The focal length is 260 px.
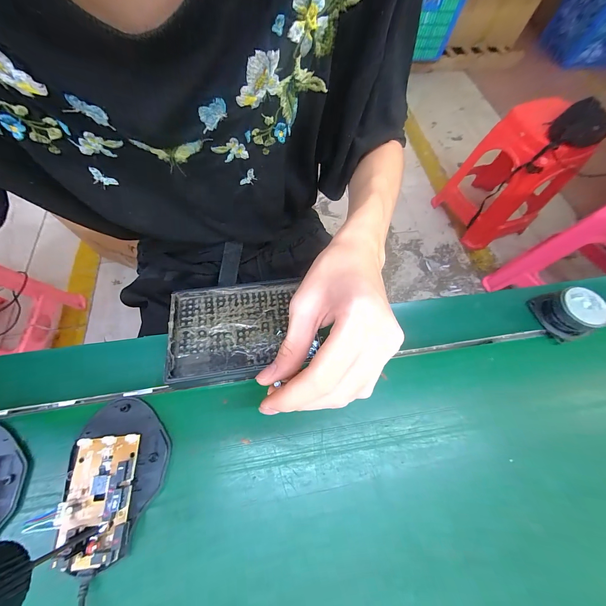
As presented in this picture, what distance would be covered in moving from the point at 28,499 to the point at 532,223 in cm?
173.8

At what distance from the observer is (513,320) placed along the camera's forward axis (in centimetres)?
27.7

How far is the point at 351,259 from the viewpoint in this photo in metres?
0.18

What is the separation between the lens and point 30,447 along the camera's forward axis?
0.693 feet

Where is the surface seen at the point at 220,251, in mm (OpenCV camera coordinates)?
(-117, -73, 369)

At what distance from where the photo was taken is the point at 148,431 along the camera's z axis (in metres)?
0.22

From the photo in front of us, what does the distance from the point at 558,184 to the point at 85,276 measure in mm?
2174

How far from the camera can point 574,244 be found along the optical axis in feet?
2.74

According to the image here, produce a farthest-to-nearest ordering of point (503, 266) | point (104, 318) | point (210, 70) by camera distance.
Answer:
point (503, 266), point (104, 318), point (210, 70)

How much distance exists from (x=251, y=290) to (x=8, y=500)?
0.802ft

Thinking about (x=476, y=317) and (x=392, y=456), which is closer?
(x=392, y=456)

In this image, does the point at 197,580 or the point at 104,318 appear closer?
the point at 197,580

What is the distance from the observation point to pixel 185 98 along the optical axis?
187 millimetres

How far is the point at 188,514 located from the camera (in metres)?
0.20

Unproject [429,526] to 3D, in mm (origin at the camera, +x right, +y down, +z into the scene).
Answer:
(95, 168, 195)

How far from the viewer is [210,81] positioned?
0.18 meters

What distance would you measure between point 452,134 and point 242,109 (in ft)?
5.99

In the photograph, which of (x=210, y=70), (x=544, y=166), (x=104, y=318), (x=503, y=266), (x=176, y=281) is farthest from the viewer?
(x=503, y=266)

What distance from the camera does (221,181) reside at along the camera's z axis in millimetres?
273

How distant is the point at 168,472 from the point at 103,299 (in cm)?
109.6

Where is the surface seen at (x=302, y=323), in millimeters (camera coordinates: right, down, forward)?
(0, 14, 178)

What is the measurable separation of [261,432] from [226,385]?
0.174ft
